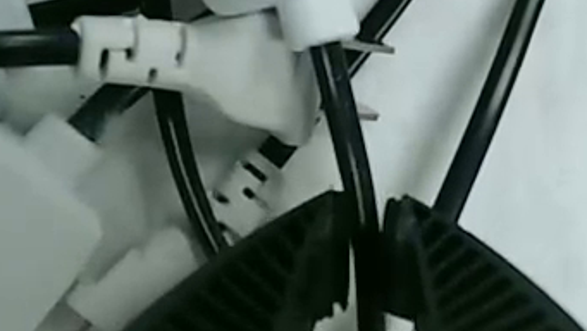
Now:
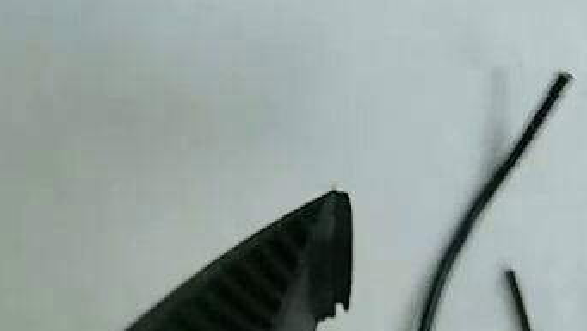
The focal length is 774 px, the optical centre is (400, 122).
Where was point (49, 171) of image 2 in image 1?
out of view
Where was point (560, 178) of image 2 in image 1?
out of view
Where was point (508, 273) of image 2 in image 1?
out of view
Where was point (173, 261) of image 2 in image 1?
out of view
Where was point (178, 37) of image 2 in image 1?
out of view
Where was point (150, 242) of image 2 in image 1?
out of view
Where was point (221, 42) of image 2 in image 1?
out of view
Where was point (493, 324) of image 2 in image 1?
out of view
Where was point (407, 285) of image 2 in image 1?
out of view
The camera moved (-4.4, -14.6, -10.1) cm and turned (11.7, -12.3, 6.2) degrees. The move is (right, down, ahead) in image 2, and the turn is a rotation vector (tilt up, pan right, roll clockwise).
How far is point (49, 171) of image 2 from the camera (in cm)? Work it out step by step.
Same point in image 1: out of view, so can't triangulate
Estimated depth ≈ 29.2 cm
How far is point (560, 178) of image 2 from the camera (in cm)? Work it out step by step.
Same point in image 1: out of view, so can't triangulate
Estimated depth ≈ 27.9 cm
